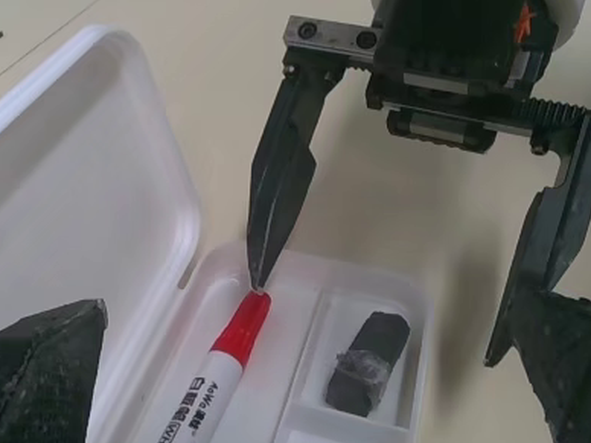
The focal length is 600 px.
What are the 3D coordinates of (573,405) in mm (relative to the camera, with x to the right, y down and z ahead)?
(38, 25, 83)

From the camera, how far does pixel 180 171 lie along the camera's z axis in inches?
8.49

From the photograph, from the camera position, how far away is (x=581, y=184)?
16.5cm

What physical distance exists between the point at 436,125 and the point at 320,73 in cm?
4.2

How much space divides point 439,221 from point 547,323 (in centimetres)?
17.6

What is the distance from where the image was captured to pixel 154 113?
0.656 ft

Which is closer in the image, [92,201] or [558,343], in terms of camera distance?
[558,343]

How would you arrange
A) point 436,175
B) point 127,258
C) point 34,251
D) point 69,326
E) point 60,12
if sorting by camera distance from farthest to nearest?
point 60,12 → point 436,175 → point 127,258 → point 34,251 → point 69,326

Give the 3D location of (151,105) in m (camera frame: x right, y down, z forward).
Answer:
(-0.047, -0.038, 0.198)

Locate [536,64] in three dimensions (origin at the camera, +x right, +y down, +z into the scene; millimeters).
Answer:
(70, -45, 180)

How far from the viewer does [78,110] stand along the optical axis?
167 millimetres

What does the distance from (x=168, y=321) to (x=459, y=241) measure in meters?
0.125

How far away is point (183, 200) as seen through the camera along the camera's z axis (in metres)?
0.220

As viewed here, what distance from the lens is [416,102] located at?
0.624ft

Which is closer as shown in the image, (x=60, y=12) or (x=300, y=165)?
(x=300, y=165)

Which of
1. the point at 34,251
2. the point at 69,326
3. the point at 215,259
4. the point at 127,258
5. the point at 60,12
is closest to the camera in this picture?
the point at 69,326

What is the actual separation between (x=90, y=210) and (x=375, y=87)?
0.095 m

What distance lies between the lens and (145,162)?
0.200 metres

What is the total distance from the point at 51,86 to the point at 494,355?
0.478 feet

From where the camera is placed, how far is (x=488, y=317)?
0.741 ft

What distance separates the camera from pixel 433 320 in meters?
0.221

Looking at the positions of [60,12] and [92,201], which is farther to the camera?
[60,12]
